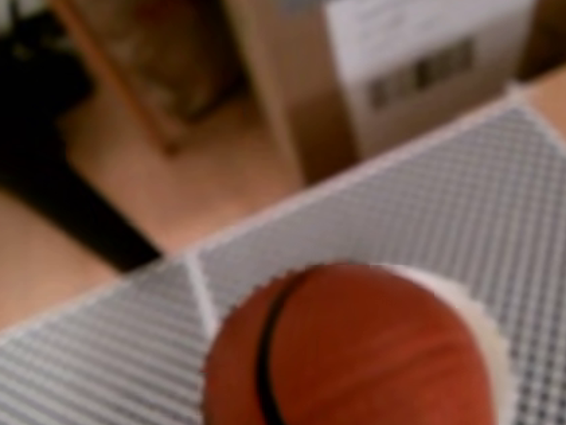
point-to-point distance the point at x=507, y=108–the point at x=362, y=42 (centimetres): 14.2
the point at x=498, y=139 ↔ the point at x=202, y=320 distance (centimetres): 23.6
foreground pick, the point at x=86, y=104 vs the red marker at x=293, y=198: Can't see any red marker.
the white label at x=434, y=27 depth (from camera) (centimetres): 42.1
